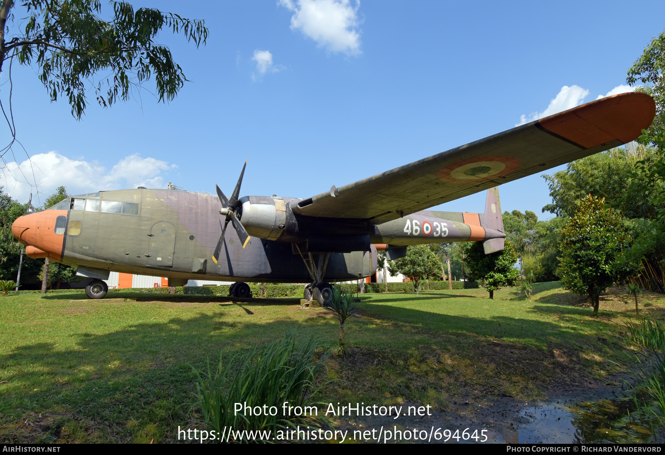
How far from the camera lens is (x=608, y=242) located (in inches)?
576

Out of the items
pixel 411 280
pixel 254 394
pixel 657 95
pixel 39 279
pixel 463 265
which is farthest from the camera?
pixel 463 265

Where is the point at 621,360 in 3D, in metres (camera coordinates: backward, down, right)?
(-8.81, 3.57, 7.74)

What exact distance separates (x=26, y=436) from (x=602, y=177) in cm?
3377

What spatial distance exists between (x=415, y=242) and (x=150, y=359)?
541 inches

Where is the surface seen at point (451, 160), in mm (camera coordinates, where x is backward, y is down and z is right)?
(-8117, -1658, 2952)

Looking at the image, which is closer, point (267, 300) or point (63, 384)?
point (63, 384)

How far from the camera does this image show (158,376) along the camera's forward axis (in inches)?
206

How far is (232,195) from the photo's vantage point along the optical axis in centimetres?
1248

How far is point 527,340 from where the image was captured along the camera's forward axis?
364 inches

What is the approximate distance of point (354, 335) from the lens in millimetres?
8727

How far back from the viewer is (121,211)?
12.6 m

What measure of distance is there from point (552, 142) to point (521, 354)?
506 centimetres

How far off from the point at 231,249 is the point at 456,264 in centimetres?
7212

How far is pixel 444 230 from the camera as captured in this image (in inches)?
693

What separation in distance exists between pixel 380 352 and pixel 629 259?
7953 millimetres

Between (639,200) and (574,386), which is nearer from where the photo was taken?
(574,386)

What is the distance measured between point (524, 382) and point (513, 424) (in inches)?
87.5

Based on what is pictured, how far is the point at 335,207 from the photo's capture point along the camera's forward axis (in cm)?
1153

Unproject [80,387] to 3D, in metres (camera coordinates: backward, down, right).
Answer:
(-4.71, 2.29, -3.62)

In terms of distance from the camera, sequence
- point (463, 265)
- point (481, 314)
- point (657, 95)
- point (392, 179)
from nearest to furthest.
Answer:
point (392, 179) < point (481, 314) < point (657, 95) < point (463, 265)

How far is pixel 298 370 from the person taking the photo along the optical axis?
4625 millimetres
